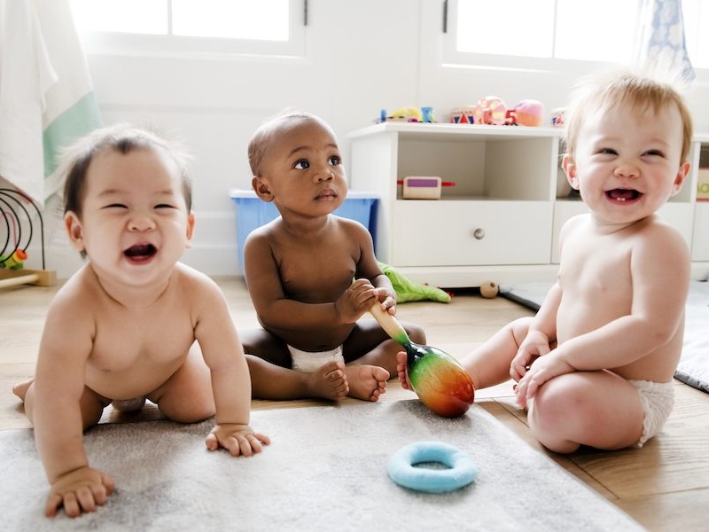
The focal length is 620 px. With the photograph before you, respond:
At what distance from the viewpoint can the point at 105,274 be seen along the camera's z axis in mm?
693

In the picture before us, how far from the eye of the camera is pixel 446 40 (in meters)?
2.21

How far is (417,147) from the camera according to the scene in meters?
2.21

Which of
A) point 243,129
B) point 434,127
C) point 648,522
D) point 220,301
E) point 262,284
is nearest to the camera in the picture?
point 648,522

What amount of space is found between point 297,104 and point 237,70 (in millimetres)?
227

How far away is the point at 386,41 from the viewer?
2158 mm

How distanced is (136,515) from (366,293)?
1.38 feet

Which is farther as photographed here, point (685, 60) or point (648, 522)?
point (685, 60)

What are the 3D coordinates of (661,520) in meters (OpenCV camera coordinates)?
(0.30, 0.25, 0.61)

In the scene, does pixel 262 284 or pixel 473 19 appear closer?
pixel 262 284

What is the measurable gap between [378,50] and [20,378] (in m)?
1.61

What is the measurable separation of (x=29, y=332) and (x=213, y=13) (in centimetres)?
126

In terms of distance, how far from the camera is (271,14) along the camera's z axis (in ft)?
6.87

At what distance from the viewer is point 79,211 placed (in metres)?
0.66

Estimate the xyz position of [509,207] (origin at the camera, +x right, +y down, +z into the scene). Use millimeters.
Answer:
(457, -172, 1826)

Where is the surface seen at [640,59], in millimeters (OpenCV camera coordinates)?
(1008, -727, 2180)

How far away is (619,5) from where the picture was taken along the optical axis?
2371 mm

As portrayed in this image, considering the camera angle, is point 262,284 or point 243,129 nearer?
point 262,284

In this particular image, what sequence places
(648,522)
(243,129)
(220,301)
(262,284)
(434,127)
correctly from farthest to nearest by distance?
(243,129), (434,127), (262,284), (220,301), (648,522)

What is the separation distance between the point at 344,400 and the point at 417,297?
77 cm

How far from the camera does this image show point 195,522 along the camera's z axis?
575mm

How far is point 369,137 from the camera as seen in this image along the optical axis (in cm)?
195

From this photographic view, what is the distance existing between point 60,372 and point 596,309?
0.64 metres
